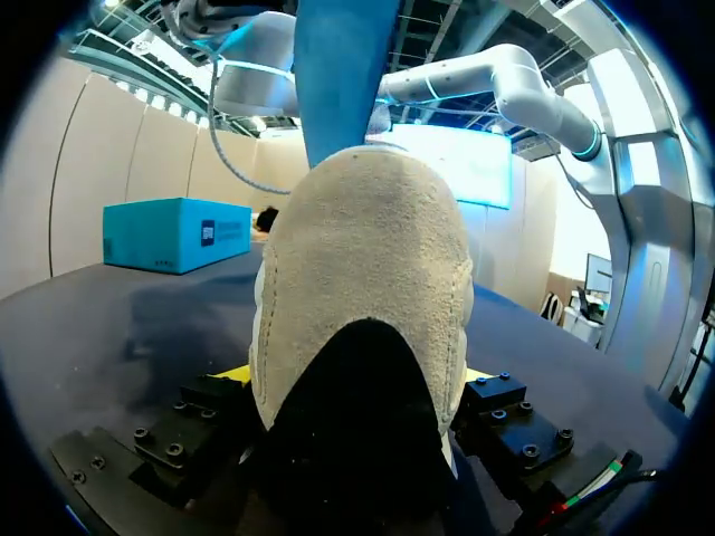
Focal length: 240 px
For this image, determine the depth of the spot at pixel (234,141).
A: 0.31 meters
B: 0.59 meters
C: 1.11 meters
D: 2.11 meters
D
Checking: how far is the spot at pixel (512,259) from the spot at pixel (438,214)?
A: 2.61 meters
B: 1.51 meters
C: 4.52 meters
A
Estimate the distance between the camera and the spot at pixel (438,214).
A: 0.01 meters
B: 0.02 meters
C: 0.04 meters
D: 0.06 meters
D
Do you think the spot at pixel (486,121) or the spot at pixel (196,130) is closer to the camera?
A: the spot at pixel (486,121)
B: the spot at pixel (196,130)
B
